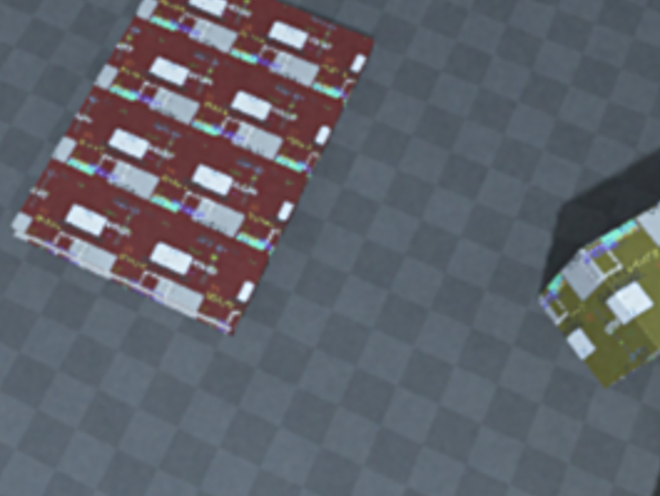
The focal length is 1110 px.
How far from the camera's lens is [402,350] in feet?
2.137

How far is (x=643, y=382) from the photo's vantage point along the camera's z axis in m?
0.662

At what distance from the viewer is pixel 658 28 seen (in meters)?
0.756

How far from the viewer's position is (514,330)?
665 mm

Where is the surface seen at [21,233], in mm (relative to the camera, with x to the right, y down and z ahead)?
(-184, -9, 644)

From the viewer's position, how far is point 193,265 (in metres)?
0.640

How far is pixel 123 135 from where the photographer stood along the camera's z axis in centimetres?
66.6

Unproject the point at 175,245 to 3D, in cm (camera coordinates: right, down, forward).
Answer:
(-9.0, -0.2, 64.3)

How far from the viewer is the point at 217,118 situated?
67.8cm

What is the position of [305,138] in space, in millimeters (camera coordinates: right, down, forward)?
(-16, -67, 680)

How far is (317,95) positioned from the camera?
2.270 ft

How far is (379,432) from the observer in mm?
631
